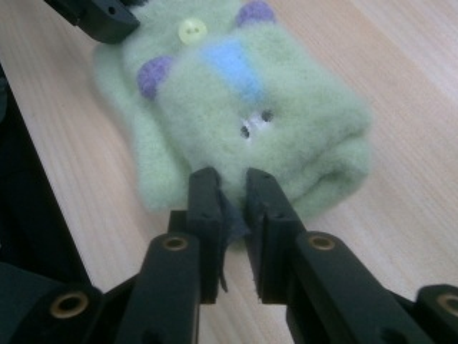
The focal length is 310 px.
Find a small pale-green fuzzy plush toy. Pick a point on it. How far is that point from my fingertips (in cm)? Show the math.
Where the fingertips would meet: at (224, 190), depth ≈ 11.2 cm
Small pale-green fuzzy plush toy: at (226, 101), depth ≈ 10.6 cm
Forward = object depth − fingertip depth = 10.6 − 11.2 = -0.6 cm
Right of the fingertips ≈ 0.0 cm
Down from the fingertips ≈ -3.1 cm
Distance = √(forward² + right² + down²) = √((-0.6)² + 0.0² + (-3.1)²) = 3.2 cm
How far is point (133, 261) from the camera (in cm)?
13.4
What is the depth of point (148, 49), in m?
0.128
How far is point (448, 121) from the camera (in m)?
0.149
